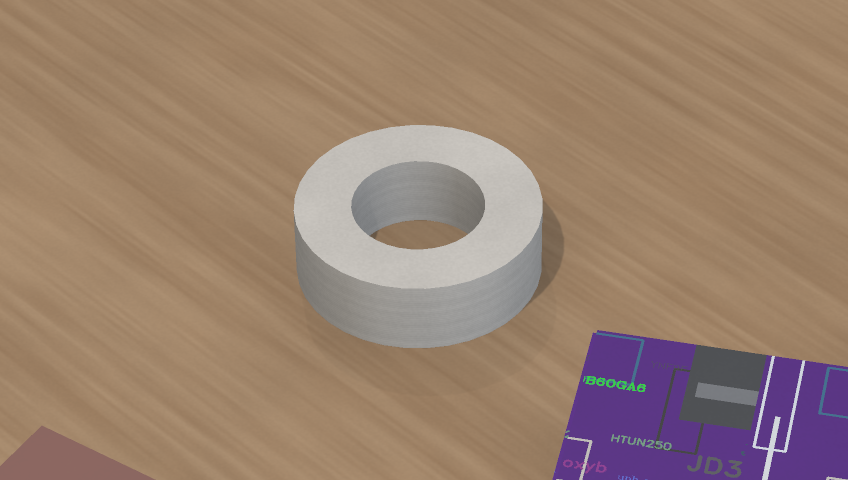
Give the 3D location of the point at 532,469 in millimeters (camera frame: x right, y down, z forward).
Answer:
(25, 52, 737)

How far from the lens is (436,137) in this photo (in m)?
0.794

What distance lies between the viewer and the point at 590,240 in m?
0.794

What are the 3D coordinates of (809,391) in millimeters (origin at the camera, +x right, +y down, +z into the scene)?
(85, 33, 717)

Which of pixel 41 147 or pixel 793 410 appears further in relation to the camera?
pixel 41 147

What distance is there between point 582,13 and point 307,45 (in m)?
0.074

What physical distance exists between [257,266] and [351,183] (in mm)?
31

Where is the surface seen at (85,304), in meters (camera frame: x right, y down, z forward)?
(-0.081, 0.015, 0.779)

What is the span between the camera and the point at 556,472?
0.701 metres

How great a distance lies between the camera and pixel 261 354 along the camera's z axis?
766 mm

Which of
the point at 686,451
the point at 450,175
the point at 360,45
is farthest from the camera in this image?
the point at 360,45

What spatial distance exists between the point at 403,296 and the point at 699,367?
0.075 meters

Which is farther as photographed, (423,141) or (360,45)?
(360,45)

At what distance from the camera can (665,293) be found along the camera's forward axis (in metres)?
0.780

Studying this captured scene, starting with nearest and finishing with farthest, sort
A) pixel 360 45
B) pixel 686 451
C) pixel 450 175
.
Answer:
pixel 686 451 → pixel 450 175 → pixel 360 45

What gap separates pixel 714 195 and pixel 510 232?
2.55 inches

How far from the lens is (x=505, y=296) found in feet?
2.515

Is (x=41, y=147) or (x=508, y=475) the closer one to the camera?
(x=508, y=475)

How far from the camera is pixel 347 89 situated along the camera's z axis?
839 mm

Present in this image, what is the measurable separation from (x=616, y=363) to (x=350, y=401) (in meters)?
0.067

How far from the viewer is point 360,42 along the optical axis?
0.853 metres

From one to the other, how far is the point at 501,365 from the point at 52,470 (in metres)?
0.116

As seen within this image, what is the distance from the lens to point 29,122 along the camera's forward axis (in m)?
0.830
